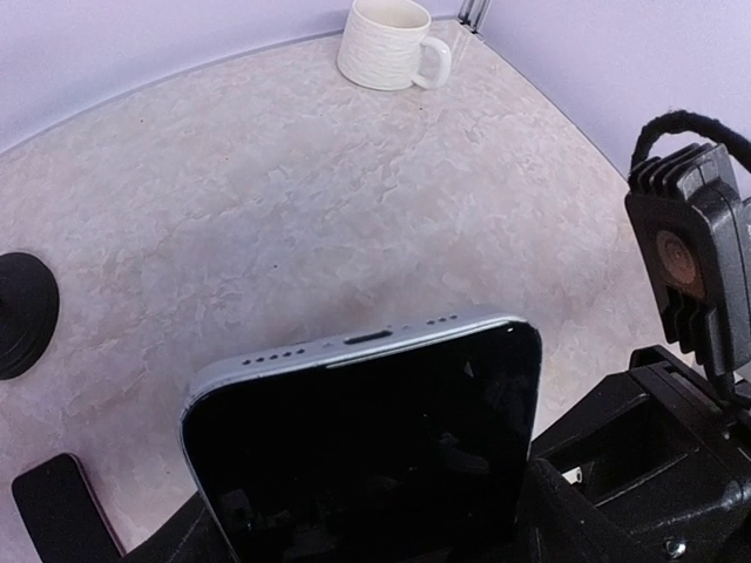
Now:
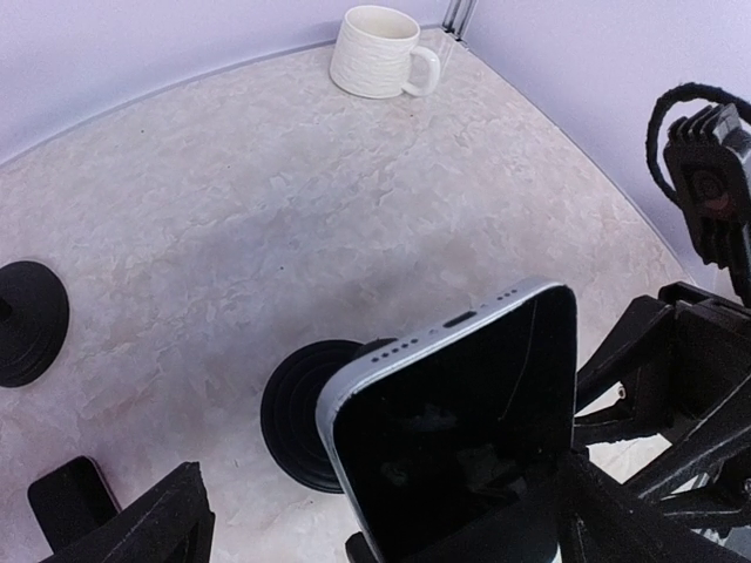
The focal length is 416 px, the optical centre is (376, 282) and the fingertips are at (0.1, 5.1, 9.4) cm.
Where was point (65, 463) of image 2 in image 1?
[49, 459]
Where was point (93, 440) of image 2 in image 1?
[77, 437]
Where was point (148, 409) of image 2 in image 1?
[132, 408]
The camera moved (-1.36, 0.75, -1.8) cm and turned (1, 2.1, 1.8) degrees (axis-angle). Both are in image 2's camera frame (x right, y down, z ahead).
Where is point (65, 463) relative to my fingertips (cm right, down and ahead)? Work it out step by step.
In image 1: (49, 459)
Lens distortion: too large to triangulate
Estimated depth ≈ 21.7 cm
Right of the camera ≈ -22.2 cm
Down from the camera ≈ 12.9 cm
Offset = (right, down, depth) − fingertips = (-22.2, 12.9, 21.7) − (0.1, 5.1, 9.4) = (-22.3, 7.8, 12.3) cm
Between the fingers? no
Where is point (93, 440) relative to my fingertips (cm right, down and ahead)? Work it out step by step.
In image 1: (77, 437)
Lens distortion: too large to triangulate
Estimated depth ≈ 24.0 cm
Right of the camera ≈ -20.8 cm
Down from the camera ≈ 11.6 cm
Offset = (right, down, depth) − fingertips = (-20.8, 11.6, 24.0) − (0.1, 5.1, 9.4) = (-20.9, 6.5, 14.6) cm
Between the fingers? no
